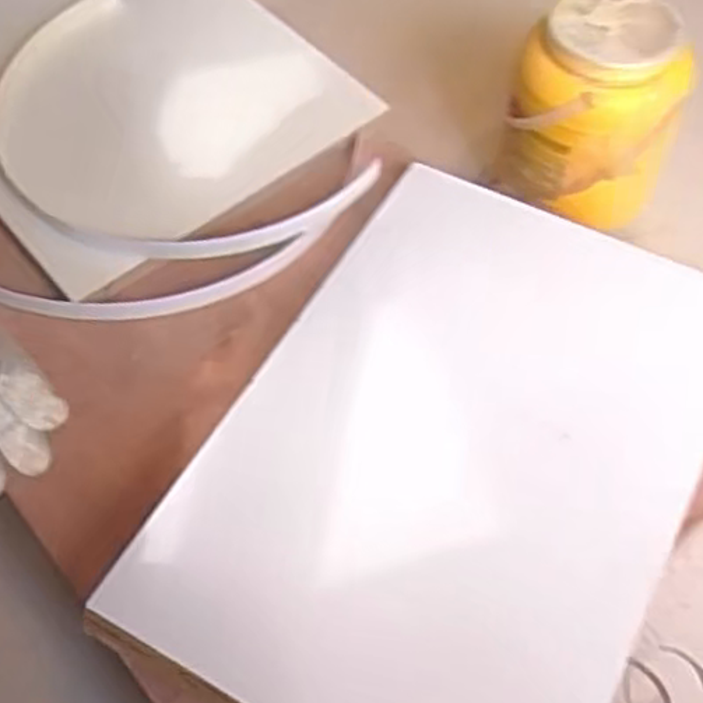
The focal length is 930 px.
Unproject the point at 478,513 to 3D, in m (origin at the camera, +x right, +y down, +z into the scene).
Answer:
(0.090, 0.116, 0.673)

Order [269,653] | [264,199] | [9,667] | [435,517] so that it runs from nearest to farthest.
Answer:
[269,653]
[435,517]
[9,667]
[264,199]

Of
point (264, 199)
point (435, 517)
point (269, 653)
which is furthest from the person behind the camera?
point (264, 199)

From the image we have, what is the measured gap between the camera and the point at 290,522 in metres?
0.67

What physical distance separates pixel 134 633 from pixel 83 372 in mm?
250

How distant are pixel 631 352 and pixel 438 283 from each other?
0.525ft

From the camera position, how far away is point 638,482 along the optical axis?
0.68m

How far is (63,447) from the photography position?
2.389 feet

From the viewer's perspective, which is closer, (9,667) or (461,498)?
(461,498)

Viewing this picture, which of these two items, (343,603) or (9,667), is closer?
(343,603)

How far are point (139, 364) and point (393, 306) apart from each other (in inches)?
8.60

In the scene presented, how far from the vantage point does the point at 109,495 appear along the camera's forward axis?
0.71 meters

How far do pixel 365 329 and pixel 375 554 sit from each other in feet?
0.62

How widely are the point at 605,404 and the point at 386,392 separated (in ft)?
0.54

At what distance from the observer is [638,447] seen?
2.271 feet

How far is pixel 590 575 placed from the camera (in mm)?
641

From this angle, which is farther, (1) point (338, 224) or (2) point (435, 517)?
(1) point (338, 224)

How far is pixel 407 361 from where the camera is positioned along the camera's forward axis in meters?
0.74

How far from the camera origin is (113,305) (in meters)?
0.79

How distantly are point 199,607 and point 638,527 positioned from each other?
307 mm

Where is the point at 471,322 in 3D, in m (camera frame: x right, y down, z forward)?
(0.096, -0.023, 0.760)

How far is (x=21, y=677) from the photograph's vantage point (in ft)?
2.46

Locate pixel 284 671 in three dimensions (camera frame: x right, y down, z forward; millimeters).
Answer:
(-44, 207, 597)
